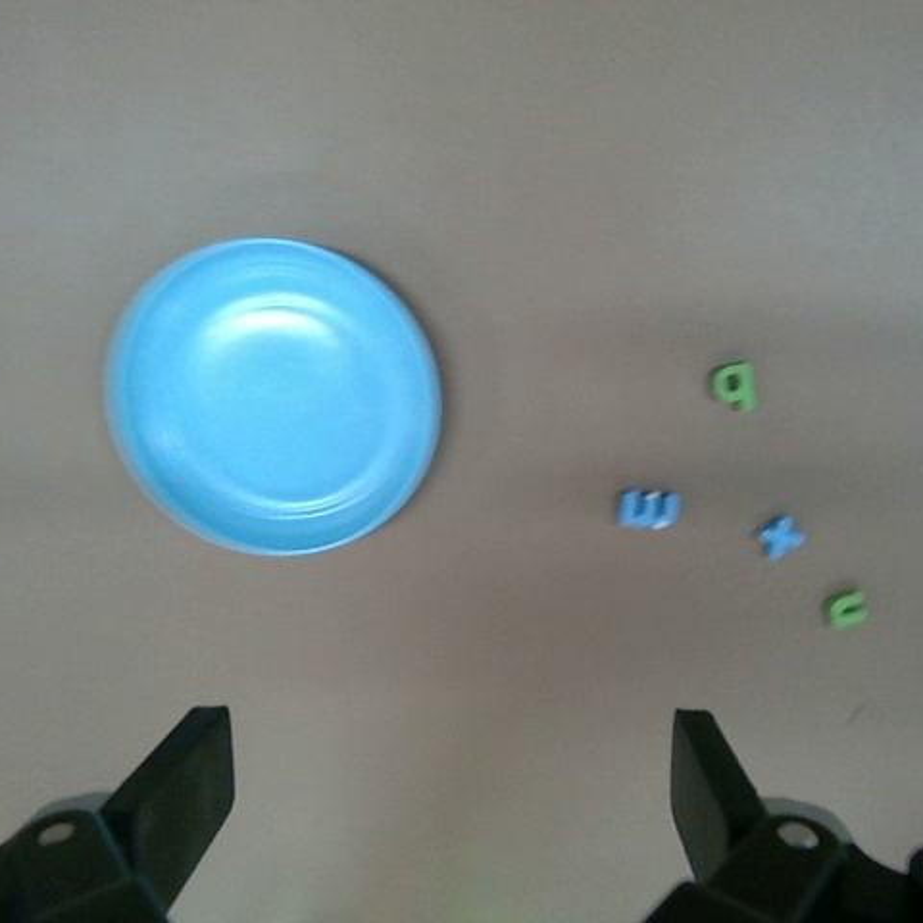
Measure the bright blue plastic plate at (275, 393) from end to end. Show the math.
Physical span ≈ 20.2 cm
Edges: (108, 397), (439, 397)
Apparent span = 439 − 108 = 331 px
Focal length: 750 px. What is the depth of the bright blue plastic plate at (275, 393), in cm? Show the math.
Distance = focal length × physical span ÷ apparent span = 750 × 20.2 ÷ 331 = 45.8 cm
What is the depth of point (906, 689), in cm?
56.5
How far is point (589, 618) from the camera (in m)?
0.538
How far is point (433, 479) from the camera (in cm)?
50.5
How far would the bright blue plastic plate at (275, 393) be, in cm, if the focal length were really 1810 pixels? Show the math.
Distance = focal length × physical span ÷ apparent span = 1810 × 20.2 ÷ 331 = 110.5 cm
